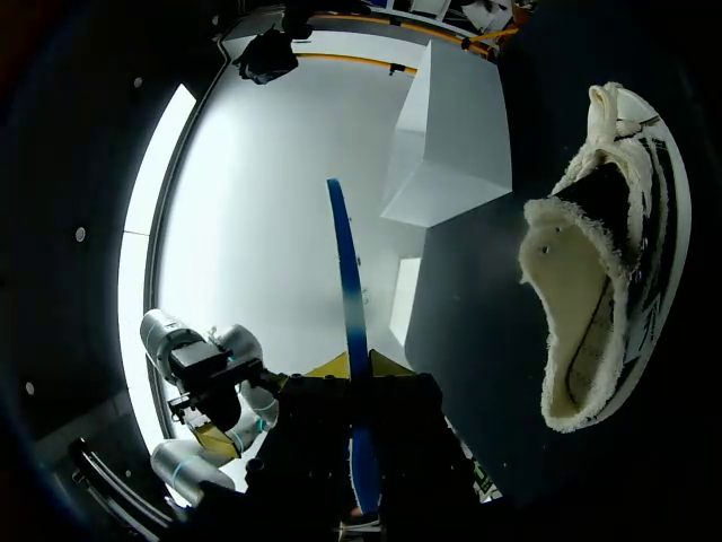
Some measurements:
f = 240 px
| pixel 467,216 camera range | 41.5 cm |
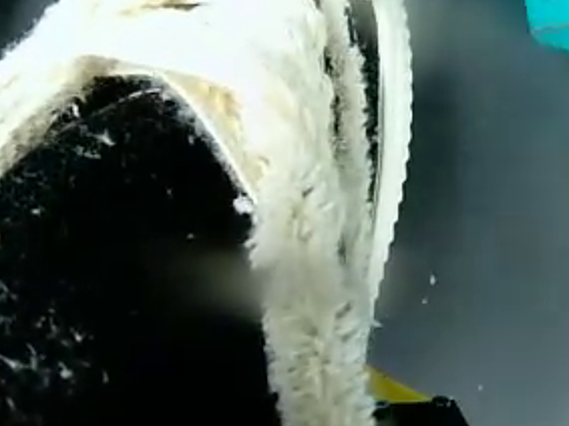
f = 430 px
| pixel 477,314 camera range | 24.3 cm |
